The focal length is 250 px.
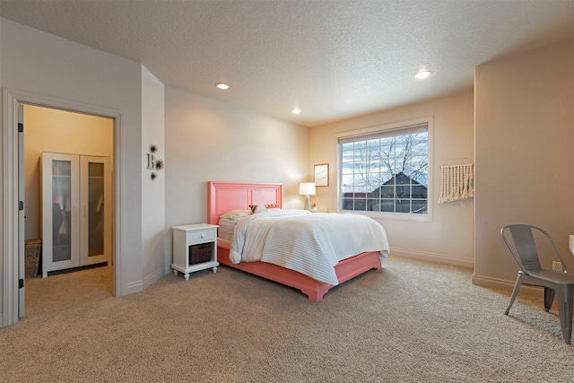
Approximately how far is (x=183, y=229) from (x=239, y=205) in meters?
1.32

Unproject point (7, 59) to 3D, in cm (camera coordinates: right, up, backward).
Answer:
(-244, 115, -222)

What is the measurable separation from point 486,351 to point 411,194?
3089mm

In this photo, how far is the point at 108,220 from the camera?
13.3 feet

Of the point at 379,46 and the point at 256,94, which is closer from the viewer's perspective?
the point at 379,46

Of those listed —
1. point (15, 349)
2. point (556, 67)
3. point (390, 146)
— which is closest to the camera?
point (15, 349)

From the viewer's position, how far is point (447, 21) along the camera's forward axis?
2.28 m

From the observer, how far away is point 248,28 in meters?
2.36

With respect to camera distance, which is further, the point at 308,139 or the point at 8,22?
the point at 308,139

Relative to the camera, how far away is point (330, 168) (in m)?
5.64

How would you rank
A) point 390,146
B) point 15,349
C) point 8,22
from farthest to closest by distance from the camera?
point 390,146, point 8,22, point 15,349

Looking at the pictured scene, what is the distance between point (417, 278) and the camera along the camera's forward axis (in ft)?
11.1

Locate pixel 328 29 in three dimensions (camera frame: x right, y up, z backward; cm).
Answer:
(39, 151, -237)

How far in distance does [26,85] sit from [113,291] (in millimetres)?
2184

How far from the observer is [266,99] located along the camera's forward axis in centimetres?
418

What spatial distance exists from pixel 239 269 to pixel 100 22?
3141 mm

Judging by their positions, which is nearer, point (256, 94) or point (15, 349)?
point (15, 349)

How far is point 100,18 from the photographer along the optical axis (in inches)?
87.6

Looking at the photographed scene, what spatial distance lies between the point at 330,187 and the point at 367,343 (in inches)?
154

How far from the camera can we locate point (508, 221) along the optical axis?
2.95 m

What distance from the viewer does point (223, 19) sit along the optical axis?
224 cm

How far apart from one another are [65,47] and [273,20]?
2.09 m

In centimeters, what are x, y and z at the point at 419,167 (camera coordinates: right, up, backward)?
(235, 43, -453)
